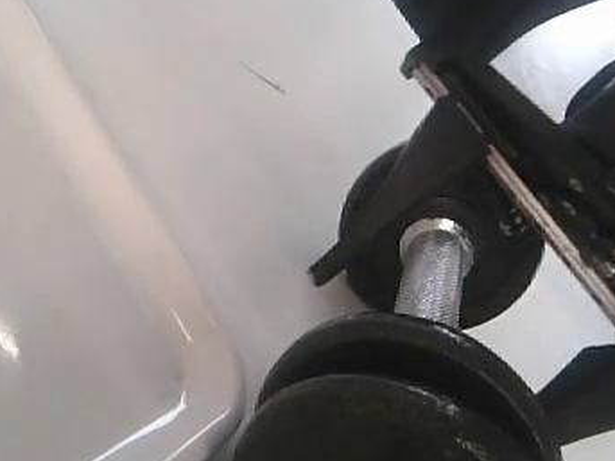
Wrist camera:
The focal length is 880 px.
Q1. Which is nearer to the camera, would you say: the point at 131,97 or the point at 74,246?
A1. The point at 74,246 is closer to the camera.

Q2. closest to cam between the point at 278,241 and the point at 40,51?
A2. It looks like the point at 40,51 is nearer.

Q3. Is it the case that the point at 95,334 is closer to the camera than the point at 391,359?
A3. No.

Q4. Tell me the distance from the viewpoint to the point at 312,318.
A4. Roughly 376 millimetres.

